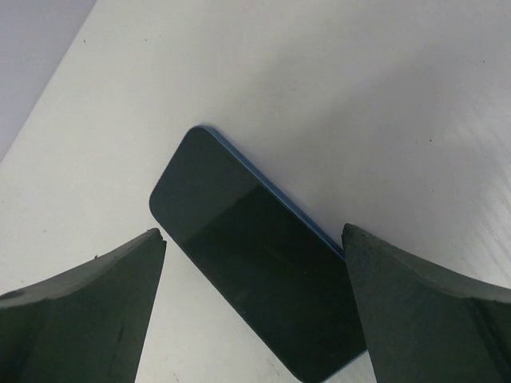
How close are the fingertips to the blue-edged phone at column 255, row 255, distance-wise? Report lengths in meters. 0.024 metres.
